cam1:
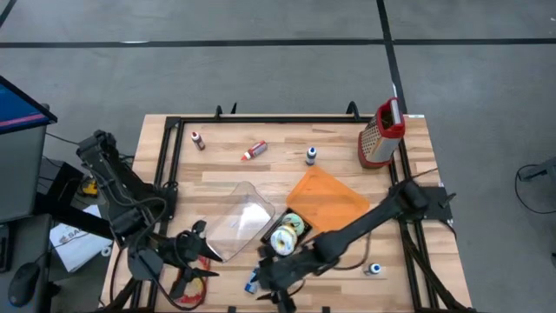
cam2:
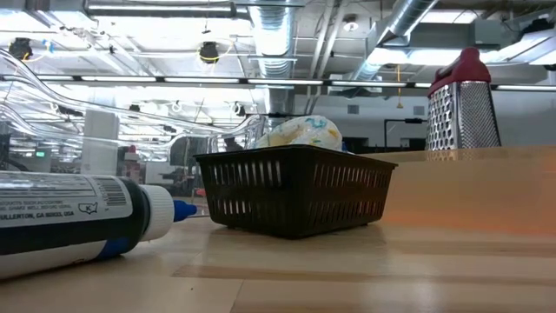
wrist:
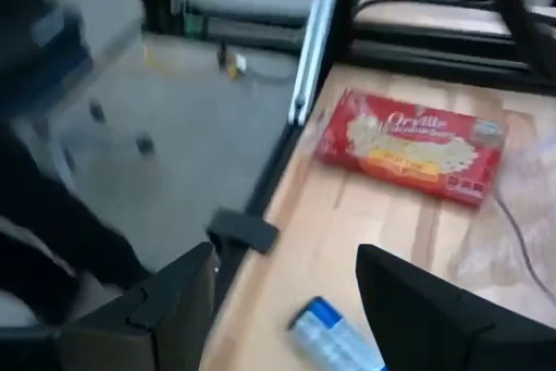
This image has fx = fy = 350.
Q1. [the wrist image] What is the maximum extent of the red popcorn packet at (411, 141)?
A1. ~15.8 cm

